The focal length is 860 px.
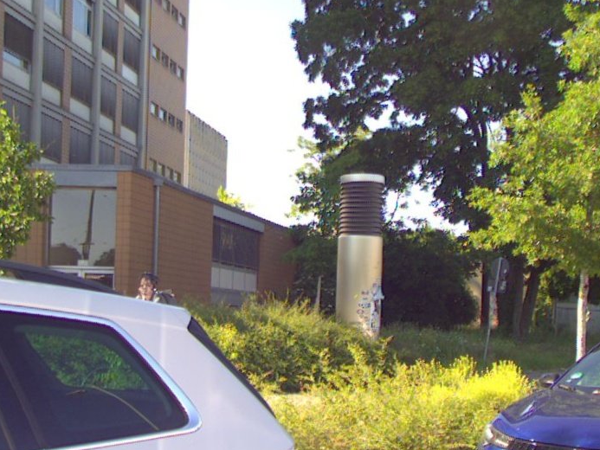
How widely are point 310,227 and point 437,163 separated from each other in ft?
43.8

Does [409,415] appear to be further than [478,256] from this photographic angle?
No

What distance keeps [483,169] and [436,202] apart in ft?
12.8

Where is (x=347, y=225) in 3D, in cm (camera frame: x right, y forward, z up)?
(96, 1871, -4)

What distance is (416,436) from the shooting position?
782 cm

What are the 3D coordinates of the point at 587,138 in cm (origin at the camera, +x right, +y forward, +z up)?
(340, 1115, 95)

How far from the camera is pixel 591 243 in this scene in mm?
11438

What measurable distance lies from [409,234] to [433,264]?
2.76 metres

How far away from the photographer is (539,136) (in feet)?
38.1

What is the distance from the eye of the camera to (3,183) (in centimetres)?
1681

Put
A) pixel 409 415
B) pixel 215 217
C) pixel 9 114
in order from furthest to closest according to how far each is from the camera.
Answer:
pixel 215 217 → pixel 409 415 → pixel 9 114

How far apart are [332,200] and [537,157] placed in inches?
433

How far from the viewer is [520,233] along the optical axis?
11.5 m

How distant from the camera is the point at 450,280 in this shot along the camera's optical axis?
4224 cm

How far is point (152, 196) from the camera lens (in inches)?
944

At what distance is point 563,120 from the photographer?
1174 cm

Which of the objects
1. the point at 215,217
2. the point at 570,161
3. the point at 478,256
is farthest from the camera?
the point at 478,256

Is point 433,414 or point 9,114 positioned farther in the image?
point 433,414

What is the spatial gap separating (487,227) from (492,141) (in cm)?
129

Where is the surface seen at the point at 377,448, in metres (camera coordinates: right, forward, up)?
(0.66, 7.42, -1.86)

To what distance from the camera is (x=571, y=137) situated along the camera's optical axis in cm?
1222

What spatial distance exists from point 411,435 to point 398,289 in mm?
37131

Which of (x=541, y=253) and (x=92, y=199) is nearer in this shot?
(x=541, y=253)
